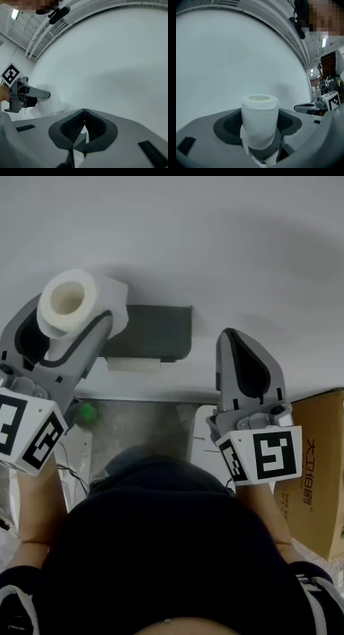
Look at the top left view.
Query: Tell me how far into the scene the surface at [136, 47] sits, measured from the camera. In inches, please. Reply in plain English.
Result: The surface at [136, 47] is at a depth of 6.2 inches.
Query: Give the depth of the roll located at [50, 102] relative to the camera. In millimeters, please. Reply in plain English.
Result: Relative to the camera, the roll located at [50, 102] sits at a depth of 191 millimeters.
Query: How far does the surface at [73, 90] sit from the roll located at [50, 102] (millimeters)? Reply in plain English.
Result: The roll located at [50, 102] and the surface at [73, 90] sit about 109 millimeters from each other.
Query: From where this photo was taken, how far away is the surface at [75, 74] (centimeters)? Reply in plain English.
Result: Seen from the camera, the surface at [75, 74] lies at a depth of 27.8 centimeters.
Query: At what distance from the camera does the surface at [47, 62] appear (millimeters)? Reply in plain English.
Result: The surface at [47, 62] sits 654 millimeters from the camera.
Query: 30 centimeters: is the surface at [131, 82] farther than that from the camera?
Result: no
